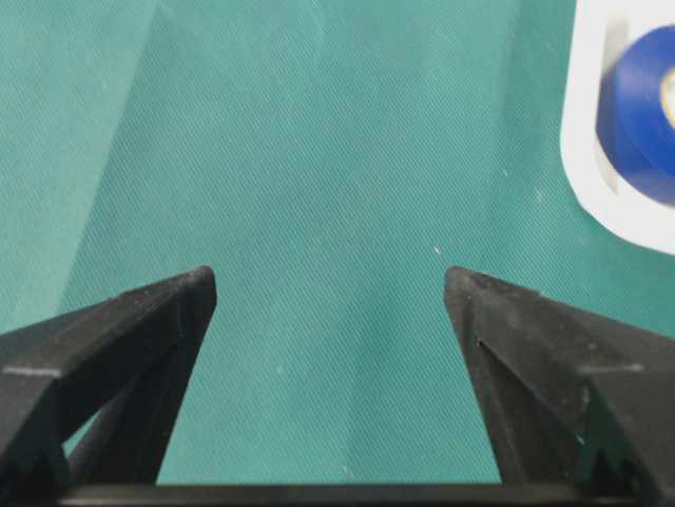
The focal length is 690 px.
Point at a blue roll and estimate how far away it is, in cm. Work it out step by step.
Position in the image: (643, 111)
Endpoints: (635, 40), (635, 187)
Size in the image = 187 - 40 = 147 px
True size ≈ 5.9 cm
Depth = focal length · true size / size in the image = 690 · 5.9 / 147 = 27.7 cm
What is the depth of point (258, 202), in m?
0.254
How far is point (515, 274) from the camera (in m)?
0.262
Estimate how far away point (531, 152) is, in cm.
27.8
